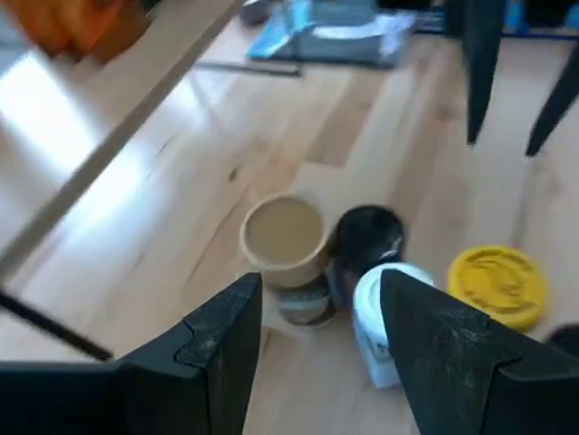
[request] Is the tan-lidded jar @ x=285, y=236 beyond where the jaws end up after a 9 cm advance along their pointing direction?
[reply] Yes.
[request] Hey, is the hand aimed at the tan-lidded jar @ x=285, y=236 to within about 2 cm?
[reply] No.
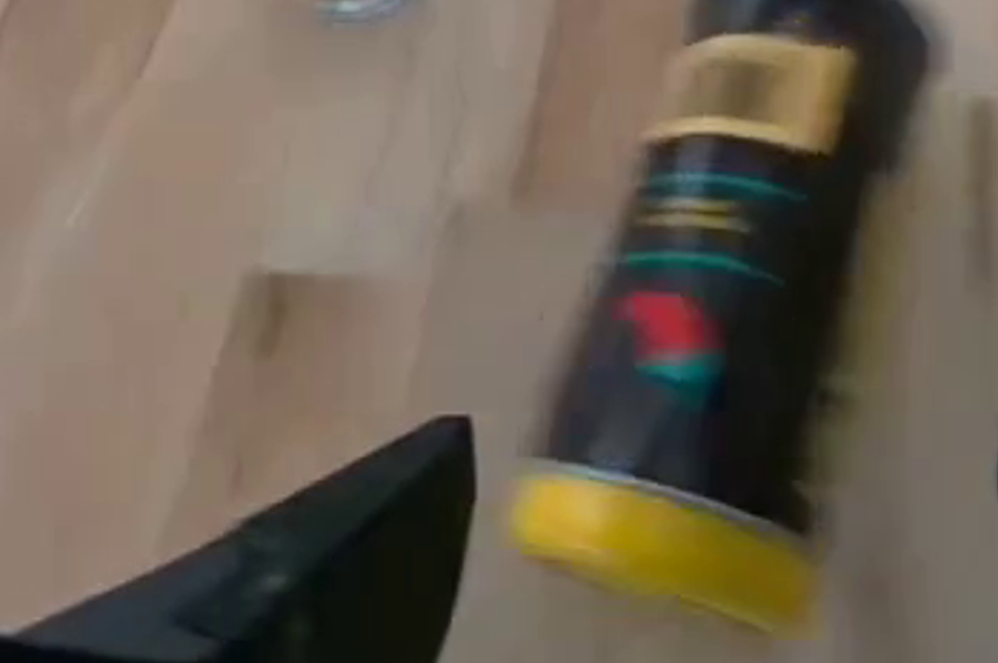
[request] Is the yellow-lidded jar beyond where the jaws end up after a 2 cm advance along their pointing direction?
[reply] Yes.
